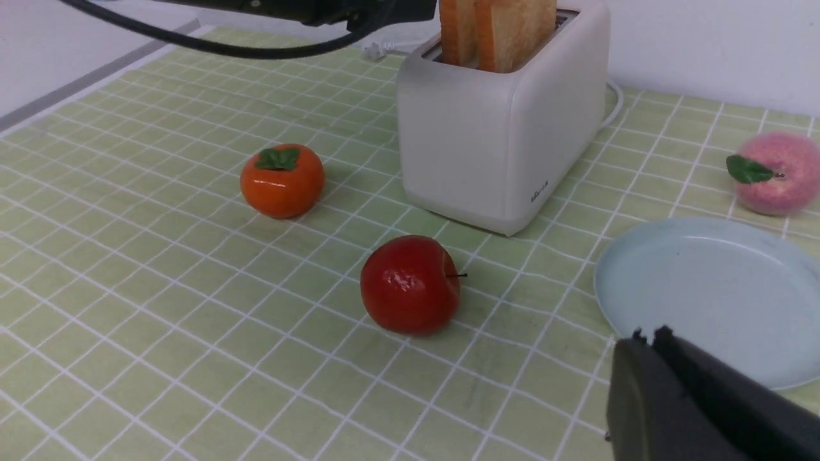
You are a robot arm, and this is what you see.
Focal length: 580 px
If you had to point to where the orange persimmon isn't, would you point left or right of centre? right
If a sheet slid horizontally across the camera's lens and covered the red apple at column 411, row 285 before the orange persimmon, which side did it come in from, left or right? right
